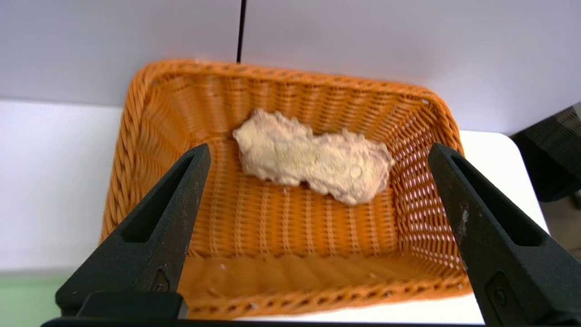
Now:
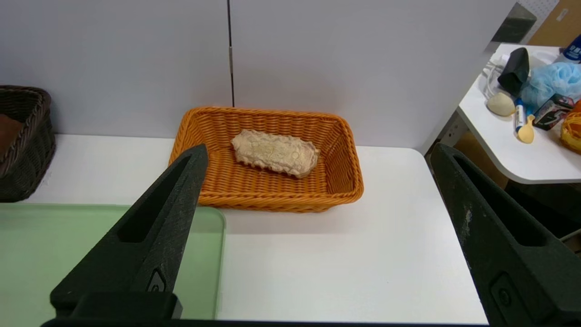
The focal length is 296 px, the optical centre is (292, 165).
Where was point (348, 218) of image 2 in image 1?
hidden
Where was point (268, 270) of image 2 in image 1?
out of view
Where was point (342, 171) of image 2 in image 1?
[435, 204]
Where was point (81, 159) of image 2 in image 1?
out of view
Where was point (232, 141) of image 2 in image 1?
[237, 133]
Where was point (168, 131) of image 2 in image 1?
[108, 97]
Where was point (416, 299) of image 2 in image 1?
out of view
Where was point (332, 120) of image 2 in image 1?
[420, 100]
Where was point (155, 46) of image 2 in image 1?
out of view
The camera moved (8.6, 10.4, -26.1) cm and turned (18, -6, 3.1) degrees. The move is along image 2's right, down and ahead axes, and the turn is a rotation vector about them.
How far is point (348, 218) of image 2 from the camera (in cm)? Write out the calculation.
Match in image 1: hidden, so can't triangulate
Depth by eye ~ 51.5 cm
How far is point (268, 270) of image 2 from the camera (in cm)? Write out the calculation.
Match in image 1: out of view, so can't triangulate
Depth by eye ~ 44.0 cm
